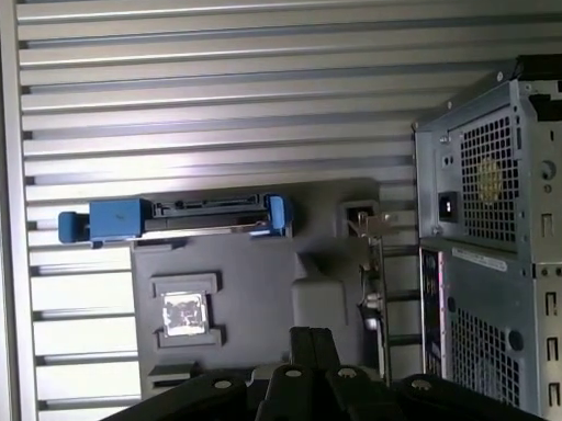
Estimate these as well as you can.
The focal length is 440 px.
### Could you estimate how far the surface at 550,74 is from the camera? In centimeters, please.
About 21.1 centimeters.

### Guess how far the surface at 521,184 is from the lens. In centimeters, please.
I'd say 21.4 centimeters.

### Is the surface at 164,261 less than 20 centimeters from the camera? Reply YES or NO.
NO

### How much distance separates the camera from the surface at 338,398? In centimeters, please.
The camera is 10.1 centimeters from the surface at 338,398.

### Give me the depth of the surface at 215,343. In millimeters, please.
Maybe 365 millimeters.

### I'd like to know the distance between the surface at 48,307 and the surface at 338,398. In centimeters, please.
35.4 centimeters

